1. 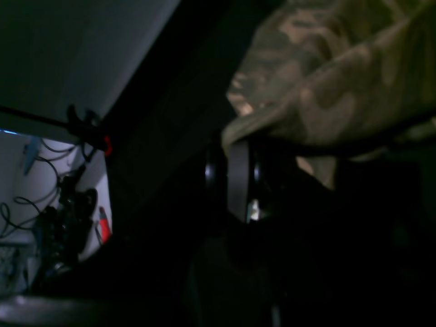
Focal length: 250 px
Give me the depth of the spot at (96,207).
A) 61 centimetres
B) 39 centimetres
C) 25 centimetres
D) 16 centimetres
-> A
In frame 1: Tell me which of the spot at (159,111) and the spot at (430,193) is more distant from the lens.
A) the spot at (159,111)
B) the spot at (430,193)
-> A
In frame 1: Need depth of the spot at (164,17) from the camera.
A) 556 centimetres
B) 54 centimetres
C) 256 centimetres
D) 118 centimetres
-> B
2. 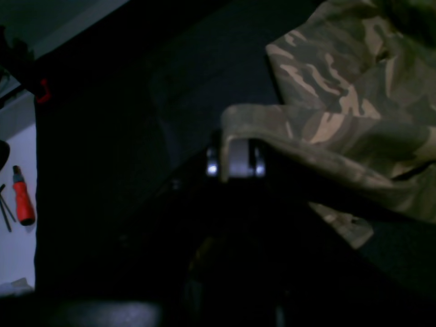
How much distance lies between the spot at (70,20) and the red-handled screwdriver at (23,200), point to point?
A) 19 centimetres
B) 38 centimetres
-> B
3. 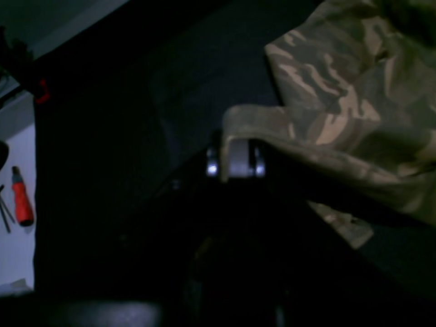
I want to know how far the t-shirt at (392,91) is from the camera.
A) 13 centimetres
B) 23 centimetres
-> B
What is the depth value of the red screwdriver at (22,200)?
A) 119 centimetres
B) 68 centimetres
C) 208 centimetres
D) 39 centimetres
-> D
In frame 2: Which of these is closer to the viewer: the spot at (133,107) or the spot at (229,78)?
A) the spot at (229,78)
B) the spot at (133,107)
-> A
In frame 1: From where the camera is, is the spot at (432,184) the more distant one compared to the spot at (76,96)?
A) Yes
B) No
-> B
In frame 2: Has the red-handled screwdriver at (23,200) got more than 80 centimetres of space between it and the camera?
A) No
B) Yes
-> A
